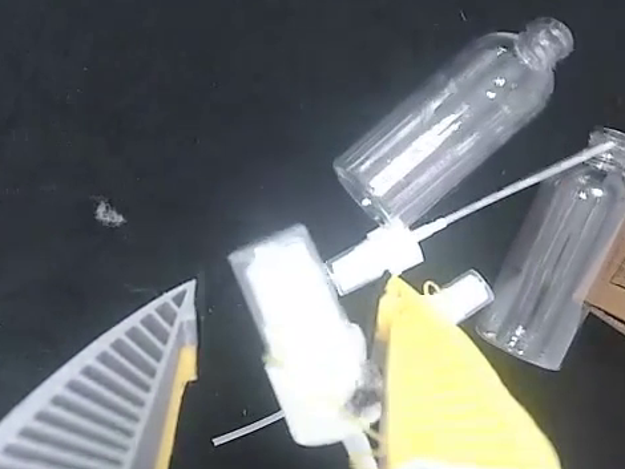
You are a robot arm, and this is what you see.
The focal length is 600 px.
the spot at column 12, row 141 z distance from camera	240 mm
the spot at column 238, row 121 z distance from camera	260 mm
the spot at column 576, row 21 z distance from camera	289 mm
the spot at column 555, row 286 z distance from camera	289 mm
the spot at column 99, row 375 z distance from camera	98 mm
